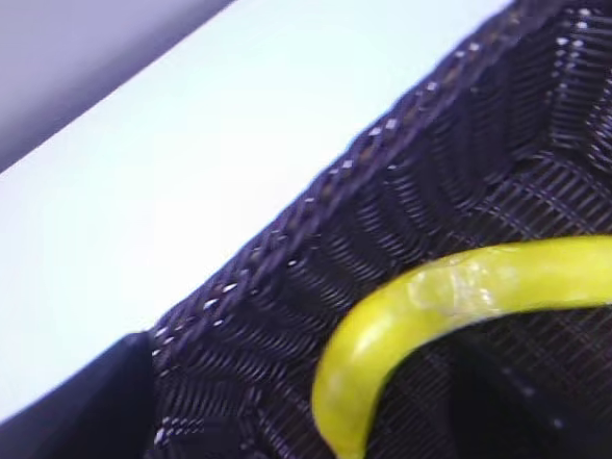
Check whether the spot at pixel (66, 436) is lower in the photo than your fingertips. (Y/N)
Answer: Y
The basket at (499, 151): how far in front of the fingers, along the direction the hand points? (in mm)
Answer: About 159 millimeters
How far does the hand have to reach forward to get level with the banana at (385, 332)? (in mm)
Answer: About 106 millimeters
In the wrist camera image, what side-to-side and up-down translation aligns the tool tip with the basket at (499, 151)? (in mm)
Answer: Right 103 millimeters, up 21 millimeters
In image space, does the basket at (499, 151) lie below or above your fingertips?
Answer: Above
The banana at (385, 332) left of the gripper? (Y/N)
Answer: N
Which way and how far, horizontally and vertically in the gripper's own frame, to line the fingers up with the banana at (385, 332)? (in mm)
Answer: Right 41 millimeters, down 53 millimeters
